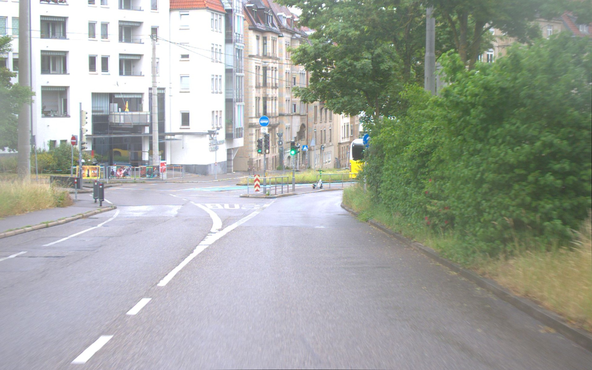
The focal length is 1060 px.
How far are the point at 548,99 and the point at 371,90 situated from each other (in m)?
26.9

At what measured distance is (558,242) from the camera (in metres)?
14.0

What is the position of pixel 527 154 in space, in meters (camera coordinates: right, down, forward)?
(3.15, -0.36, 14.27)

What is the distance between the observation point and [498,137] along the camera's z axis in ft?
49.1

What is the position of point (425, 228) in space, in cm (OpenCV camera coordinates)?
(273, 97, 2197)

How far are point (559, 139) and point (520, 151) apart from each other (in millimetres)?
544

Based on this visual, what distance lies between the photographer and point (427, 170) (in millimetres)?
23193

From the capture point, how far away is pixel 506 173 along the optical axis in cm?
1464

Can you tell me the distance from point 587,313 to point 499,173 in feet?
16.7

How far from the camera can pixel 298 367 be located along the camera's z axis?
8543 mm

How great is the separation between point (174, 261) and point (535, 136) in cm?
693

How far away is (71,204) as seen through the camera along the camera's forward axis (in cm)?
3953

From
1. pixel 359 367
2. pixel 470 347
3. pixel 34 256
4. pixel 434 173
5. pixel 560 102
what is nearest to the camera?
pixel 359 367

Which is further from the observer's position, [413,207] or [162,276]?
[413,207]

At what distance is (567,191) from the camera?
14341 mm

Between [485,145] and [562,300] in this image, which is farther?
[485,145]

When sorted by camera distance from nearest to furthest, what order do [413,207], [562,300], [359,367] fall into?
[359,367], [562,300], [413,207]

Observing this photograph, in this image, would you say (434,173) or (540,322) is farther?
(434,173)

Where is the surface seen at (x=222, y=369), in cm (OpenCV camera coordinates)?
(-57, 149, 841)

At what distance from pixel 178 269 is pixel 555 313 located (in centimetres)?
777

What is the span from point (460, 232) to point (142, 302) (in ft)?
31.3

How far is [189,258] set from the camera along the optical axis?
19.1 metres

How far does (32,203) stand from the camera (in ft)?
111
